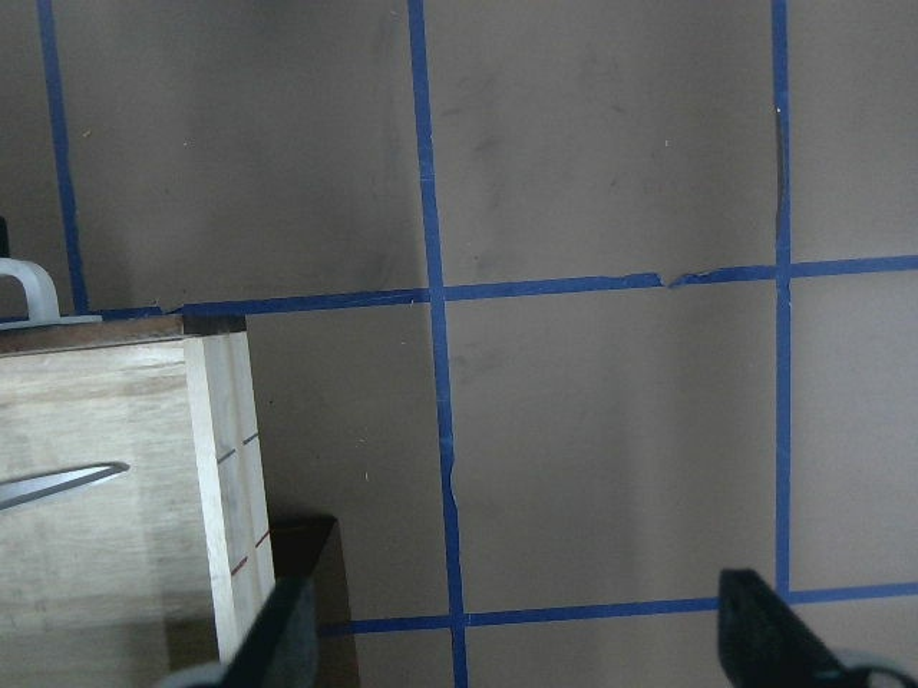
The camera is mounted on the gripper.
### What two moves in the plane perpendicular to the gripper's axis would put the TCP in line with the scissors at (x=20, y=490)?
left 0.248 meters, down 0.039 meters

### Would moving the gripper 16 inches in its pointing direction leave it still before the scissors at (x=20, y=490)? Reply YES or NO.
NO

